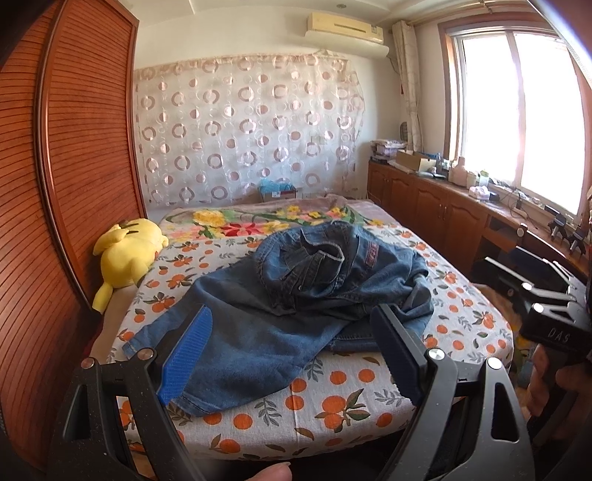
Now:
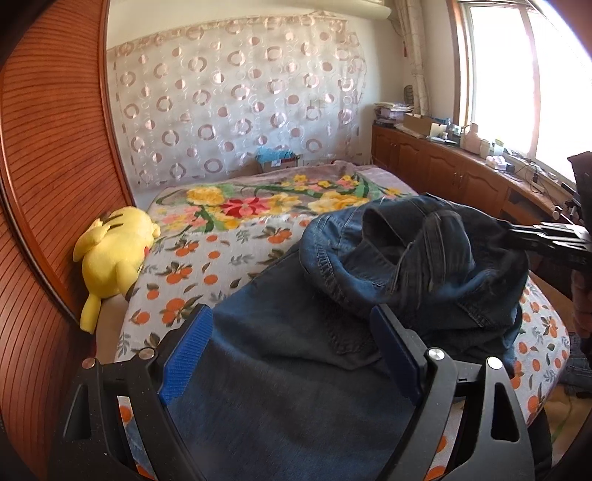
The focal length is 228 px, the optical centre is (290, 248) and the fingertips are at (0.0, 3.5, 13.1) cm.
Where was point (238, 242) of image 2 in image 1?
[226, 245]
